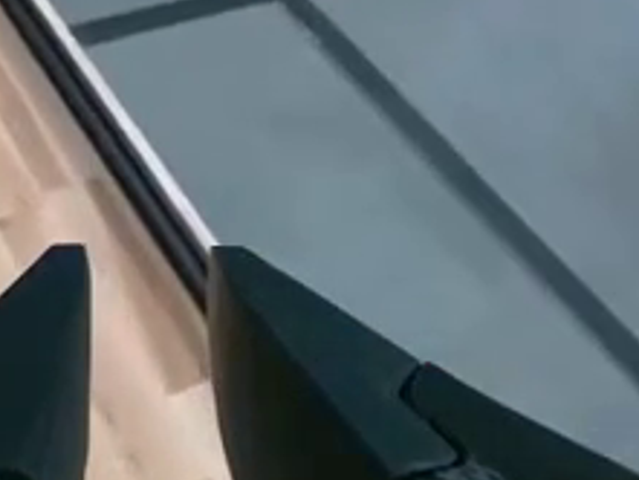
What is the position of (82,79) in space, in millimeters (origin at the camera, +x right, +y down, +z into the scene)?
(-184, -125, 716)

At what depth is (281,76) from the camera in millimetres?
2151

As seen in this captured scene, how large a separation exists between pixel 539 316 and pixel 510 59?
2.469ft

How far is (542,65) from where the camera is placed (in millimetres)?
2450

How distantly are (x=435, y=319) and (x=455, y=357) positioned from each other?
0.256 feet

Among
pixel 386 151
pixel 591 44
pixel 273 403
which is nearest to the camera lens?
pixel 273 403

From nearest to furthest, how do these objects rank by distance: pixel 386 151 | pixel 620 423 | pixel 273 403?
pixel 273 403, pixel 620 423, pixel 386 151

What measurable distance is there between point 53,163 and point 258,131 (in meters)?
1.36

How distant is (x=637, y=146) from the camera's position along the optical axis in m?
2.36

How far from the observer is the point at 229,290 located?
0.318 feet

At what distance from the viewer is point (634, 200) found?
2239 mm

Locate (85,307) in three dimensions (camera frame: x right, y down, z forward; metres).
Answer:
(-0.023, 0.007, 0.090)

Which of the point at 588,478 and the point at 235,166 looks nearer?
the point at 588,478

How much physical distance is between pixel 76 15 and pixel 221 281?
2109mm

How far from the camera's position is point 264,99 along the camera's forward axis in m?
2.09

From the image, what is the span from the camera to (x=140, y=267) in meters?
0.64

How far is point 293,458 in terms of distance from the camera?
8.2 centimetres

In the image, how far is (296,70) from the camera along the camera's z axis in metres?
2.17

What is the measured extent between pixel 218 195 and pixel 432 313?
1.487 ft

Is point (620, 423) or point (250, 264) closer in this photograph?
point (250, 264)

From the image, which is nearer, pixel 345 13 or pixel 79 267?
pixel 79 267

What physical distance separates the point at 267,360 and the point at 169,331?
545mm

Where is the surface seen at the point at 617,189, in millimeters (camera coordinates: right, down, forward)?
(619, -118, 2249)
